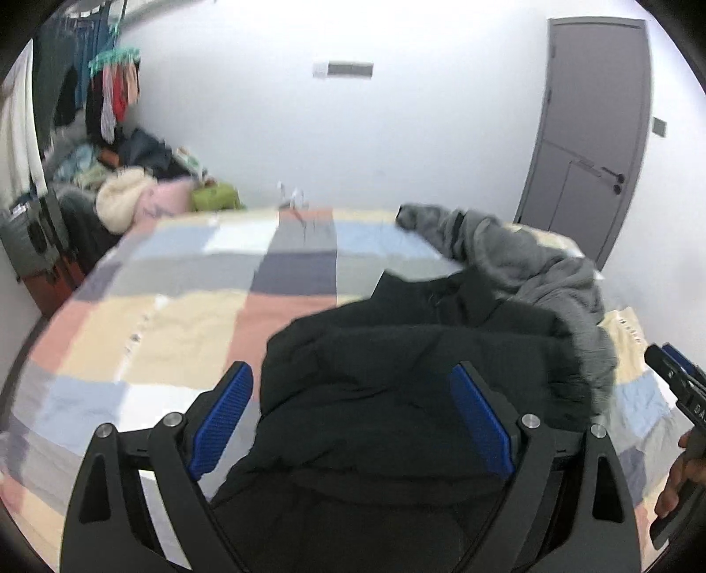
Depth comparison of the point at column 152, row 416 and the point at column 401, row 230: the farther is the point at column 401, row 230.
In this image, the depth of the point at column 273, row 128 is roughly 1345 mm.
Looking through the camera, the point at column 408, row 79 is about 1185 mm away.
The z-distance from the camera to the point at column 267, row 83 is 1152 mm.
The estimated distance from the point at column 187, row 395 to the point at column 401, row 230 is 658 mm.
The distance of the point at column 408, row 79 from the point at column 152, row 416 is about 1771 mm.
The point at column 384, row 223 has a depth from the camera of 775 mm.
